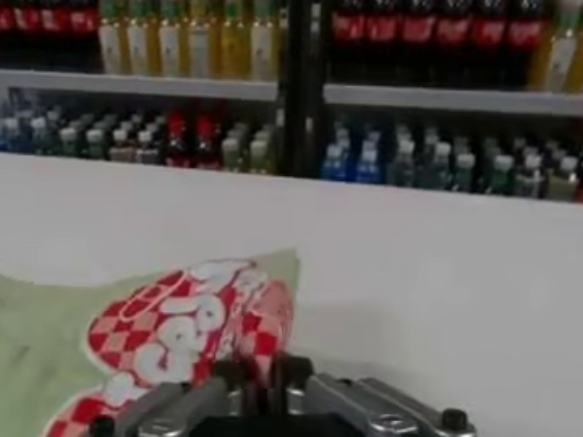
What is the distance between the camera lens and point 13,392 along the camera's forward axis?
28.0cm

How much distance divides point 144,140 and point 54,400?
1122mm

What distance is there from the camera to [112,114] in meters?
1.55

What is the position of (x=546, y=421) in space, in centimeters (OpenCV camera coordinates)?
(13.6, 10.9, 29.1)

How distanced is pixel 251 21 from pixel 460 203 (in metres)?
0.85

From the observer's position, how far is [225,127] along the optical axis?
4.746ft

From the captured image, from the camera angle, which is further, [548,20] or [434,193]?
[548,20]

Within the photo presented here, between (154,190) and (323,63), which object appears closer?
(154,190)

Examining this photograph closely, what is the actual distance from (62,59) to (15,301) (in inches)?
43.34

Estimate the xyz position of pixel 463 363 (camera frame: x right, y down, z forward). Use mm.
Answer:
(103, 88, 328)

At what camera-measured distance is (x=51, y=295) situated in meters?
0.36

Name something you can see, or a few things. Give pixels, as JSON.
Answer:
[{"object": "graphic", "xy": [193, 337]}]

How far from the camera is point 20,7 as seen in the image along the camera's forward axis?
124.1 centimetres

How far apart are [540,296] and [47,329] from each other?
1.117 ft

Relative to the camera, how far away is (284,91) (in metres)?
1.14

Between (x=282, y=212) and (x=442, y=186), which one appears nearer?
(x=282, y=212)

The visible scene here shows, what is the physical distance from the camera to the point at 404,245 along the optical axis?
1.477 feet

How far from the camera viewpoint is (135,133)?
141.1 centimetres
